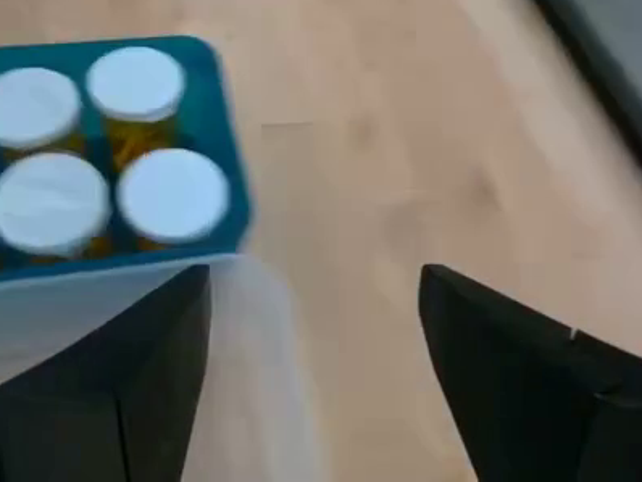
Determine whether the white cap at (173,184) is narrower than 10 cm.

yes

